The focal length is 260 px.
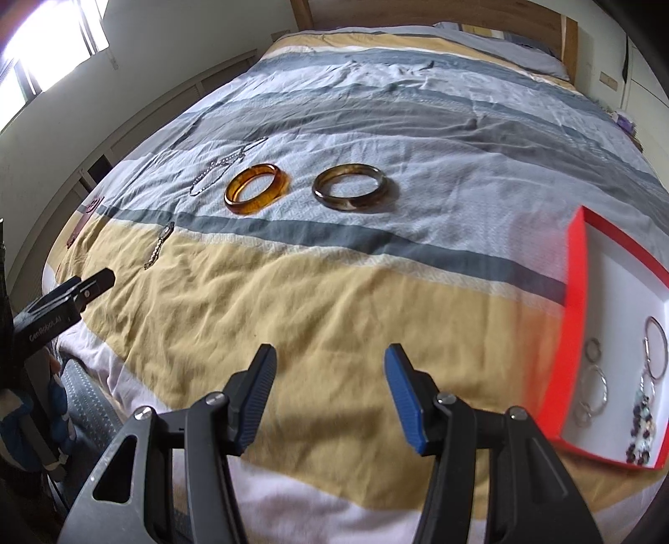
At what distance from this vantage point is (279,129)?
363 millimetres

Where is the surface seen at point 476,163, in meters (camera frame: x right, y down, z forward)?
(0.173, -0.140, 0.246)

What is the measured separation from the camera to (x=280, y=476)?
127 mm

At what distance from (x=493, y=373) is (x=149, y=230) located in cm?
41.6

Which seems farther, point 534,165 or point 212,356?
point 534,165

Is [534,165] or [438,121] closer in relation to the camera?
[534,165]

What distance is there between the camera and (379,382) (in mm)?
149

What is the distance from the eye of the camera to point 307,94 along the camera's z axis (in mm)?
458

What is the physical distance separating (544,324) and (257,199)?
0.294 metres

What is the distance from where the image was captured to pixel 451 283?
0.574ft

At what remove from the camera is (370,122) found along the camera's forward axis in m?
0.325

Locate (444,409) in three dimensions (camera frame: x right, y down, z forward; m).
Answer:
(0.036, 0.041, 0.070)

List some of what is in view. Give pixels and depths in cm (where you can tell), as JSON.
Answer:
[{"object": "amber bangle", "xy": [257, 188]}, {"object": "watch", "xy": [159, 246], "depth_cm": 27.0}, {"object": "red box", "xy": [576, 293]}]

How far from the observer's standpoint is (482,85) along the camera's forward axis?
0.425 metres

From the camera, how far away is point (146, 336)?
0.192 m

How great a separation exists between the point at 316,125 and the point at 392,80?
0.296 meters

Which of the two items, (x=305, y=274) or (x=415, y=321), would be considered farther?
(x=305, y=274)

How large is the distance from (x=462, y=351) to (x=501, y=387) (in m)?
0.038
